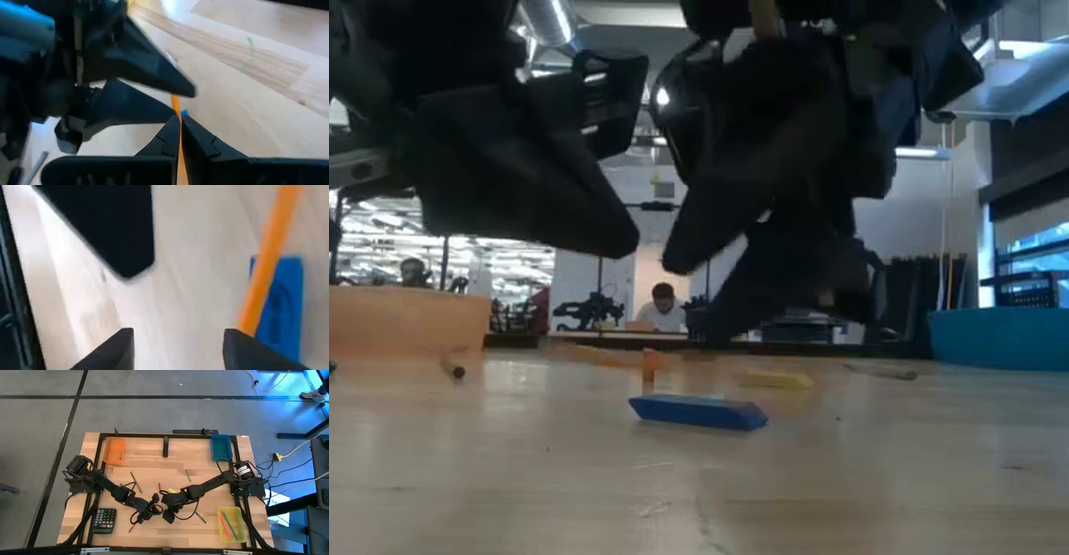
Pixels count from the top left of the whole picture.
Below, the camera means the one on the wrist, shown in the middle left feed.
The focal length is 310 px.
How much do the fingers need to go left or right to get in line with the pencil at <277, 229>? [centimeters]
right 4.1 centimeters
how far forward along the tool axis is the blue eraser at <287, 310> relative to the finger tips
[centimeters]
1.8 centimeters
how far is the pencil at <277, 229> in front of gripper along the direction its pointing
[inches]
1.3 inches
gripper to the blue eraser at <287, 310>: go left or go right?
right
